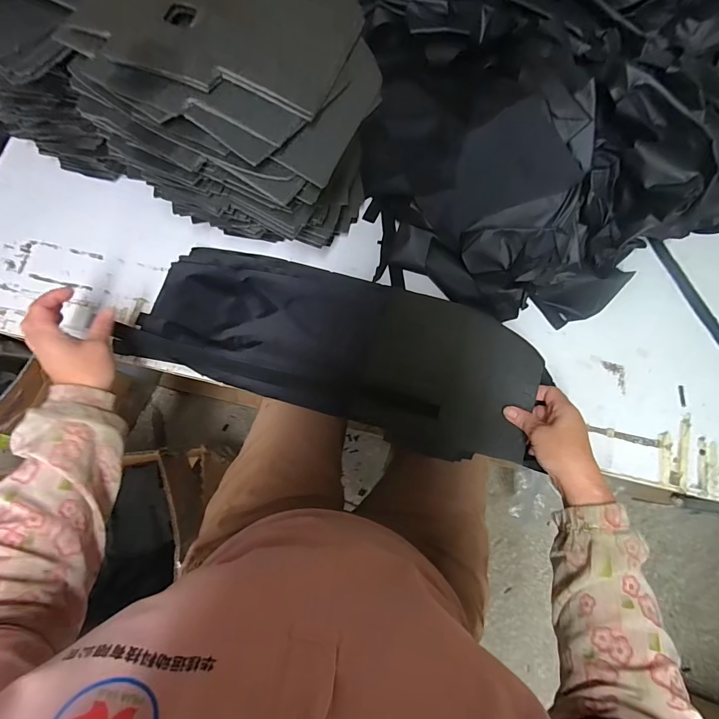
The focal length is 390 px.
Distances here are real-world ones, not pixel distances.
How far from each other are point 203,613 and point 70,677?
68mm

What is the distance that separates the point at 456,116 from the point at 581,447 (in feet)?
1.356

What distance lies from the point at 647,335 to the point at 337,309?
1.411 feet

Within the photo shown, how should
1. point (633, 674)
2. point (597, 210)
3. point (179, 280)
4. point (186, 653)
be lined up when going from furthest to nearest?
1. point (179, 280)
2. point (597, 210)
3. point (633, 674)
4. point (186, 653)

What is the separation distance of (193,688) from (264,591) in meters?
0.071

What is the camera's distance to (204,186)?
372 millimetres

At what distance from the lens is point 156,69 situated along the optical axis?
0.301m

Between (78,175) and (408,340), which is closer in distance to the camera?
(408,340)

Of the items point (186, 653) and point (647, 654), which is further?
point (647, 654)

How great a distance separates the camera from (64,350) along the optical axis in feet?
1.328

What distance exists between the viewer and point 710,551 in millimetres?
1118

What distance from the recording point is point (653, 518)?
1.200m

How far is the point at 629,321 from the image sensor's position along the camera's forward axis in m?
0.532

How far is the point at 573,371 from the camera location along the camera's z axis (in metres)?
0.531

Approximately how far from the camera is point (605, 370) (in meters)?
0.529

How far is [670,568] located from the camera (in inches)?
46.51

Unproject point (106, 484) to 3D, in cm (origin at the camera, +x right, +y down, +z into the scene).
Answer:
(-26.7, 13.2, 40.7)

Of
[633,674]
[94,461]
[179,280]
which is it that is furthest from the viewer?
[179,280]

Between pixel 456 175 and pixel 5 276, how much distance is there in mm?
659

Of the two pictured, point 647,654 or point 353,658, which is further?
point 647,654

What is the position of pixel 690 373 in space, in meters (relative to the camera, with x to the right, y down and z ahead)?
(0.454, 0.019, 0.528)

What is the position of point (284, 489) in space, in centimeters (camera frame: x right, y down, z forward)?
(-10.3, 17.8, 52.9)

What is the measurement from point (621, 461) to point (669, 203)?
0.323 metres
